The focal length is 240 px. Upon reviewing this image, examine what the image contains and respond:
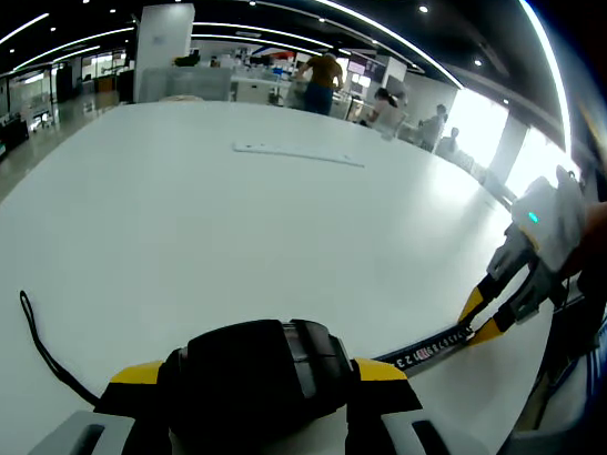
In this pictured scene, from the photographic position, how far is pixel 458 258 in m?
0.34

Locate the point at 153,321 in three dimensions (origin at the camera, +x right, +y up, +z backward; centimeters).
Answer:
(-10.7, -6.7, -13.5)

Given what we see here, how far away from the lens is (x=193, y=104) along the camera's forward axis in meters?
0.71

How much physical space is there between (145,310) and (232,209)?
15.4 cm

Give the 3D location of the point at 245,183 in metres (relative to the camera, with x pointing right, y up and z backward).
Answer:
(-0.080, 0.062, -0.320)

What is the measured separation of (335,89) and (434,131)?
2.42 m

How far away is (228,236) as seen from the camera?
22.7 centimetres

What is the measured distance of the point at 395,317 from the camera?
0.671 feet

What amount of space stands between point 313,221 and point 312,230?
0.02 meters

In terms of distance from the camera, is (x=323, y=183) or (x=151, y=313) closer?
(x=151, y=313)

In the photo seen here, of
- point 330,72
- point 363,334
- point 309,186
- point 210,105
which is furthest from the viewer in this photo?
point 330,72

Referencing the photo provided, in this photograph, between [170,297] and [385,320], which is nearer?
[170,297]

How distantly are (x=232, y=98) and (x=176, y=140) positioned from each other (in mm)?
2804

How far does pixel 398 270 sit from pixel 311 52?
20.678ft

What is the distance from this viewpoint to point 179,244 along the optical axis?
0.654ft

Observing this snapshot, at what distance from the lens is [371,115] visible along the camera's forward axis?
111.91 inches

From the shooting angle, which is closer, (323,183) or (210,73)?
(323,183)

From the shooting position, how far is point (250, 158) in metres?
0.40

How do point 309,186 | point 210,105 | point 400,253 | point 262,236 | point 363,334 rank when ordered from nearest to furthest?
1. point 363,334
2. point 262,236
3. point 400,253
4. point 309,186
5. point 210,105

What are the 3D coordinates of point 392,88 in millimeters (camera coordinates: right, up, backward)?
(1998, 2994, -4175)

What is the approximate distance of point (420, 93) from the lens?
186.90 inches

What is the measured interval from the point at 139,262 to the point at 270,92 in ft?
10.70

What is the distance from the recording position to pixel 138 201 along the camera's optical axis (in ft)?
0.76
